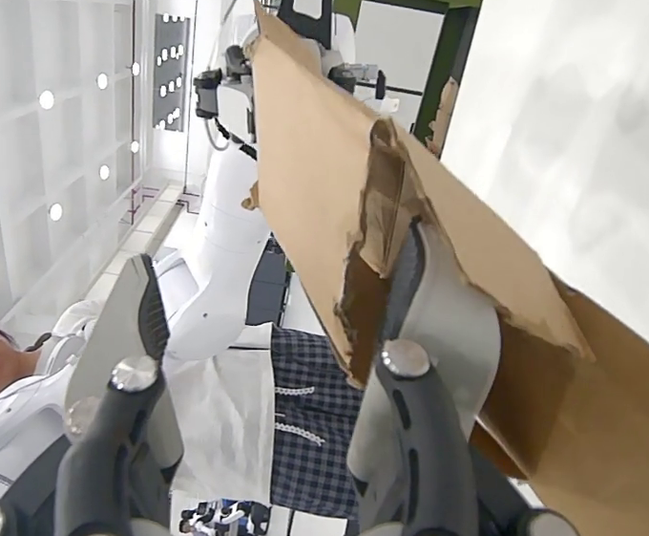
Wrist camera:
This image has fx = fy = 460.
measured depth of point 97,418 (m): 0.076
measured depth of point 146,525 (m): 0.062
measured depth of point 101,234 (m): 6.387
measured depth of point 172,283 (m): 0.513
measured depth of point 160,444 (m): 0.083
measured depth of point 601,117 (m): 0.343
